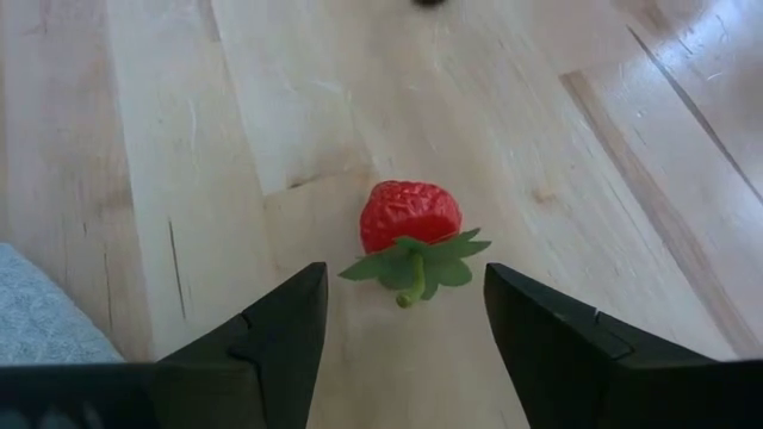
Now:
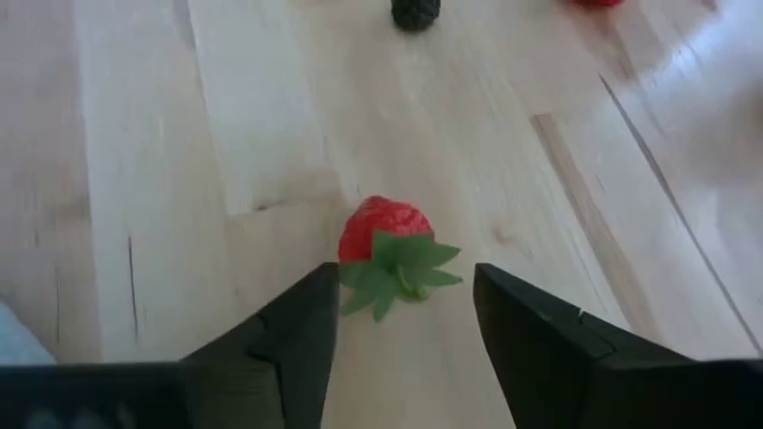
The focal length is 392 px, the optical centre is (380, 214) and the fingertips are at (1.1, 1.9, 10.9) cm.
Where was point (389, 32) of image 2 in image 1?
[407, 8]
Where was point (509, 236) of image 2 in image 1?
[548, 195]
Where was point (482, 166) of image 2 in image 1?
[513, 128]
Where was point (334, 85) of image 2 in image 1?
[357, 63]
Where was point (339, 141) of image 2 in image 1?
[366, 116]
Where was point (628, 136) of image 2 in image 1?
[667, 87]
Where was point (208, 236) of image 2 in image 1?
[245, 216]
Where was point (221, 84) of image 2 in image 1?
[247, 72]
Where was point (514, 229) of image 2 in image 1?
[552, 187]
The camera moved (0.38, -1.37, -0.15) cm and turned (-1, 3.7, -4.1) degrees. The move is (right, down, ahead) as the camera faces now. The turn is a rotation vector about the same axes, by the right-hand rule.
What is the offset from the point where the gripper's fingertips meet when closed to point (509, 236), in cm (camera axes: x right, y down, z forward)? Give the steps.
In image 1: (548, 195)
Lens distortion: small
Without the rotation = (548, 195) rotated by (1, -3.7, 4.1) degrees = (520, 200)
Parallax in y = 200 - 236 = -36 px
Pixels from centre = 200 - 214 = -14 px
Depth = (focal length * move down - pixels from centre * move ahead) / parallax = (392 * (-1.37) - (-14) * (-0.15)) / (-36) = (-537.04 - 2.1) / (-36) = -539.14 / (-36) = 15.0 cm
Right of the camera = (x - centre x) * depth / focal length = (509 - 380) * 15.0 / 392 = 4.9 cm
Down from the camera = (y - centre y) * depth / focal length = (236 - 214) * 15.0 / 392 = 0.8 cm
Offset = (right, down, depth) - fingertips = (4.9, 0.8, 15.0) - (1.1, 1.9, 10.9) = (3.8, -1.1, 4.1) cm
Between the fingers? no
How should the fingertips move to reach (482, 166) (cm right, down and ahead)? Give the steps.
In image 1: (513, 128)
Lens distortion: small
Without the rotation = (513, 128) rotated by (1, -3.7, 4.1) degrees = (492, 131)
Parallax in y = 131 - 166 = -35 px
Pixels from centre = 131 - 214 = -83 px
Depth = (focal length * move down - pixels from centre * move ahead) / parallax = (392 * (-1.37) - (-83) * (-0.15)) / (-35) = (-537.04 - 12.45) / (-35) = -549.49 / (-35) = 15.7 cm
Right of the camera = (x - centre x) * depth / focal length = (482 - 380) * 15.7 / 392 = 4.1 cm
Down from the camera = (y - centre y) * depth / focal length = (166 - 214) * 15.7 / 392 = -1.9 cm
Offset = (right, down, depth) - fingertips = (4.1, -1.9, 15.7) - (1.1, 1.9, 10.9) = (3.0, -3.8, 4.8) cm
Between the fingers? no
